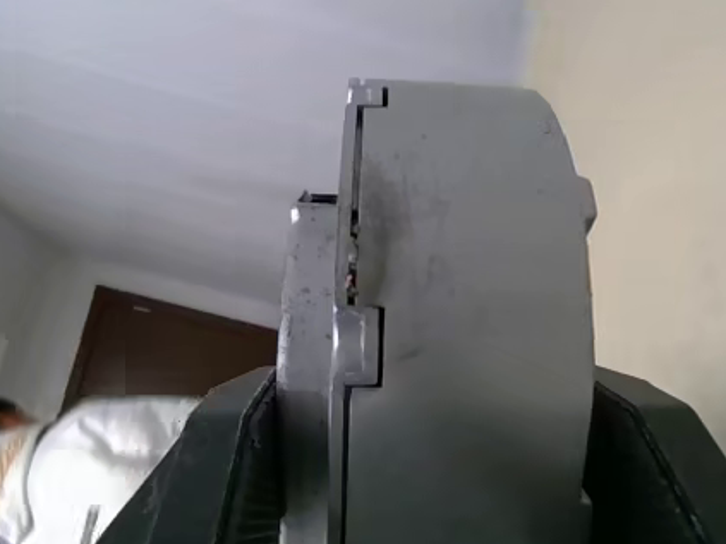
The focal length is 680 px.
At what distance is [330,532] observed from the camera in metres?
0.08

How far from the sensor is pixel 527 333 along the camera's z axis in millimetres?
77

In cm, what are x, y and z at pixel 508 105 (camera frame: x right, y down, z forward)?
(2.0, -2.3, 9.7)

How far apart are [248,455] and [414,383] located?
0.065 feet

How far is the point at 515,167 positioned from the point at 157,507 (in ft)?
0.20

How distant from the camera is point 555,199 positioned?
0.284 feet

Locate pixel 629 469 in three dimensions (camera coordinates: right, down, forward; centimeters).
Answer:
(3.0, 2.2, 7.5)

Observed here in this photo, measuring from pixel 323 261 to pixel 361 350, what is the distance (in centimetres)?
2.2

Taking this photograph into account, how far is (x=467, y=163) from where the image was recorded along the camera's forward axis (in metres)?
0.09

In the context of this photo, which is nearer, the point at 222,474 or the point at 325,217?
the point at 222,474

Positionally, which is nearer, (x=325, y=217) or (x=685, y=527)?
(x=685, y=527)

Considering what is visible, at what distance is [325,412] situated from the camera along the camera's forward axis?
0.275 feet

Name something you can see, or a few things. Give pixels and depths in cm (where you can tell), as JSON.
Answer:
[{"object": "lid", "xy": [313, 417], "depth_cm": 8.4}, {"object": "dark door", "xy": [165, 354]}]

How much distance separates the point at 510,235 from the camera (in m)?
0.08

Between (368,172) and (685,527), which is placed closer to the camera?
(685,527)

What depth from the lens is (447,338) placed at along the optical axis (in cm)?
7.7

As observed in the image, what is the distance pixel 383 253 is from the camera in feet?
0.27
